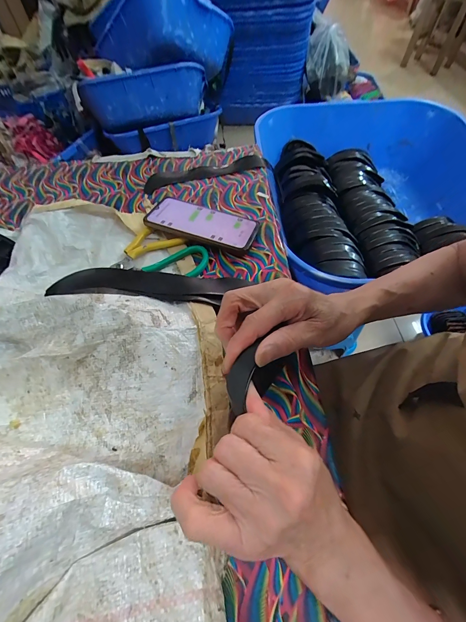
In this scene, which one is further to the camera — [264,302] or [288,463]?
[264,302]

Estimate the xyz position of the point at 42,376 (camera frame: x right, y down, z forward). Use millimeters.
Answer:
(-195, 68, 289)

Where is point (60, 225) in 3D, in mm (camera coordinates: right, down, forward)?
(-239, -119, 391)

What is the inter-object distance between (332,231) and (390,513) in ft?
1.689

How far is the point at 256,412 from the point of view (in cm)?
20.6

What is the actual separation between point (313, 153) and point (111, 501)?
0.878 meters

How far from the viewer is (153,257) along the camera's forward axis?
41.0 cm

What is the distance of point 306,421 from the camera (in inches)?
11.14

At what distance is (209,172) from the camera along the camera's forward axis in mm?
527

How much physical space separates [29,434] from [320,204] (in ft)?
2.243

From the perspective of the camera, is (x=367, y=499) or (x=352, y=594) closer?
(x=352, y=594)

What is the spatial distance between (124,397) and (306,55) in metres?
2.623

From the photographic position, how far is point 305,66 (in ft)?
6.635

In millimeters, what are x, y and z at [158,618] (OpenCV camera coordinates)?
(-53, 219, 201)

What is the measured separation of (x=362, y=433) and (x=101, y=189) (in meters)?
0.579

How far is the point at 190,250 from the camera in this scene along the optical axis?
1.323 ft

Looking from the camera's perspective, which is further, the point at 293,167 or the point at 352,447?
the point at 293,167

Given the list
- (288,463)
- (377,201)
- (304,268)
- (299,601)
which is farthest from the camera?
(377,201)

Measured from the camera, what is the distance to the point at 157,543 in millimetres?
219

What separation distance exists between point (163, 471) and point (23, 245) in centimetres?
35.0

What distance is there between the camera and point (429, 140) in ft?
2.581

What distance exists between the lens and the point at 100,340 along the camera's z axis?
0.303 metres

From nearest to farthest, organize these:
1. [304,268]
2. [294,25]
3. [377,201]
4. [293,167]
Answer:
1. [304,268]
2. [377,201]
3. [293,167]
4. [294,25]
